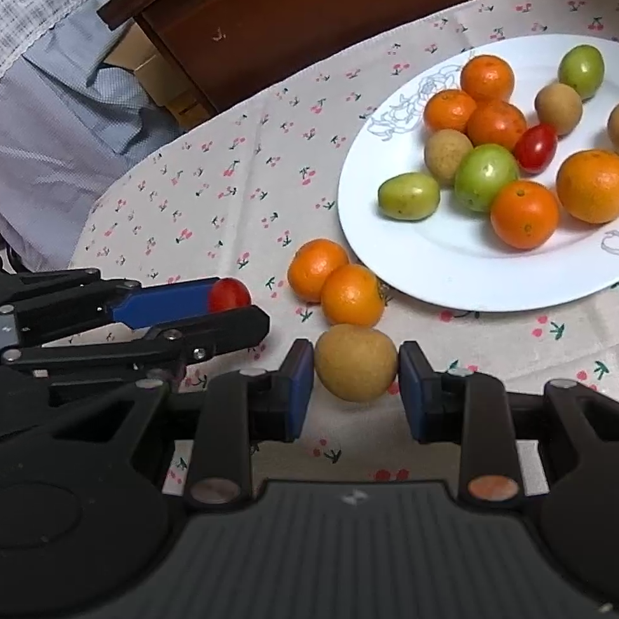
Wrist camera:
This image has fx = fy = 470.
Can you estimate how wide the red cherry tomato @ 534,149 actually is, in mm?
19
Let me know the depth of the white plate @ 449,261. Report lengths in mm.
213
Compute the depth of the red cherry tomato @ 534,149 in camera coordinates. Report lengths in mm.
217
